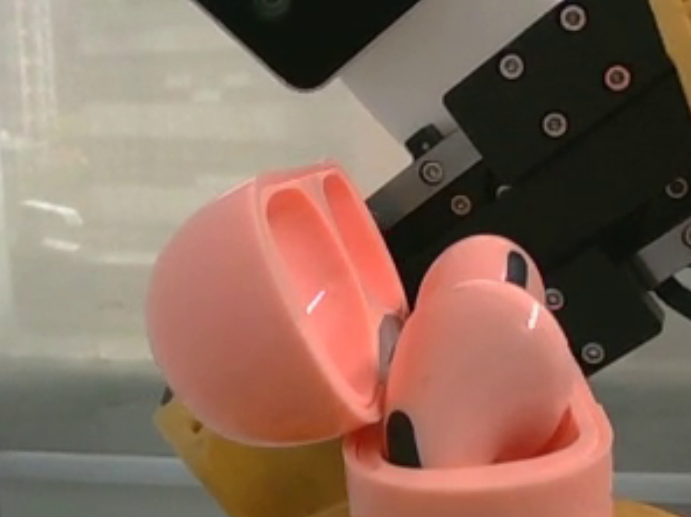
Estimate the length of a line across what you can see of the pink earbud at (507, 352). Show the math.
Actual size ≈ 1.3 cm
Endpoints: (396, 352), (568, 352)
Apparent size = 568 - 396 = 172 px
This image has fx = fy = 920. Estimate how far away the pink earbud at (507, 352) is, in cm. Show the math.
Distance from the camera = focal length * actual size / apparent size = 920 * 1.3 / 172 = 7.0 cm
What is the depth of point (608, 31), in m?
0.18
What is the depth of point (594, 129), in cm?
19.1
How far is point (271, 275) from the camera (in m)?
0.06
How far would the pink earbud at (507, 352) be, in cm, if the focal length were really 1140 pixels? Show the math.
Distance from the camera = focal length * actual size / apparent size = 1140 * 1.3 / 172 = 8.6 cm
